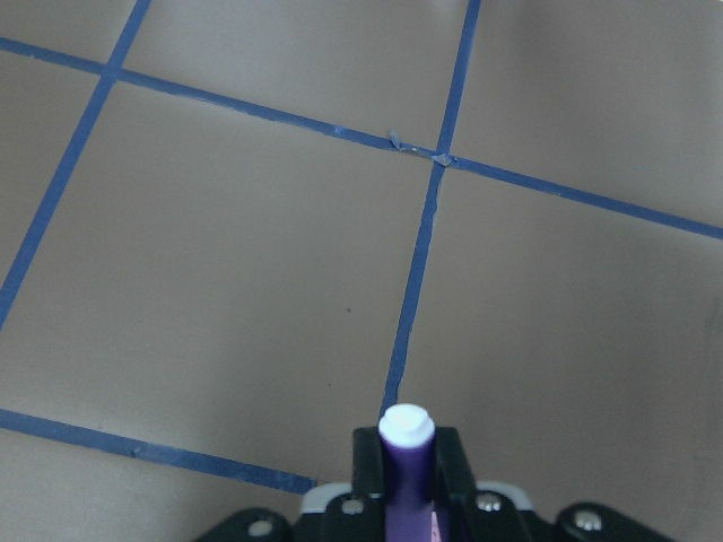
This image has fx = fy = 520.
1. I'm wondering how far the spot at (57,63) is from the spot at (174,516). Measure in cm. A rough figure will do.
32 centimetres
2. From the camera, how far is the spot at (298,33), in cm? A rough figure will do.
40 centimetres
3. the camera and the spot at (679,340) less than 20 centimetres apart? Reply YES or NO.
NO
